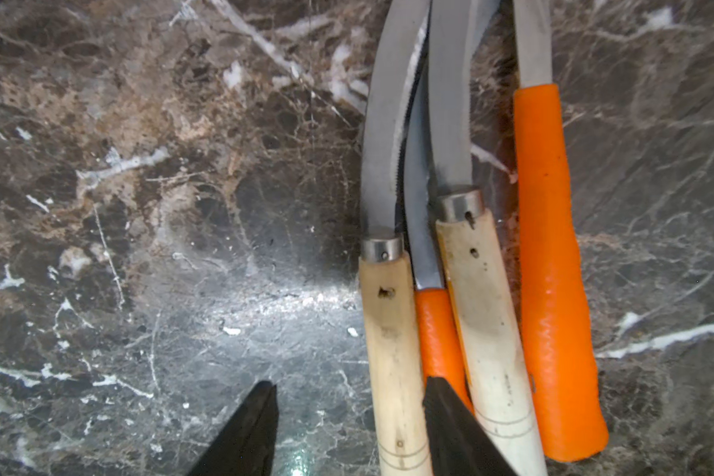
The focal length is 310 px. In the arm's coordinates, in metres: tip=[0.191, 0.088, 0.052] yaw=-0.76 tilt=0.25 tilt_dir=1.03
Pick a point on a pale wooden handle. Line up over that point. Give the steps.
Pale wooden handle: at (384, 278)
Spot straight below the gripper: (359, 316)
Offset right in the image ≈ 0.011 m
Offset up in the image ≈ 0.025 m
Image right, in the arm's axes = (cos(yaw), sin(yaw)) = (cos(-0.76), sin(-0.76)) = (0.725, -0.689)
Image up, in the arm's axes = (-sin(yaw), cos(yaw)) = (0.689, 0.725)
Move = offset right · image right + offset up · image up = 0.011 · (0.725, -0.689) + 0.025 · (0.689, 0.725) = (0.025, 0.011) m
Target = tip + move = (0.191, 0.088) + (0.025, 0.011) = (0.216, 0.099) m
Length of the move = √(0.025² + 0.011²) = 0.027 m
Lined up to begin with (within 0.02 m)? 0.027 ≥ 0.02, so no
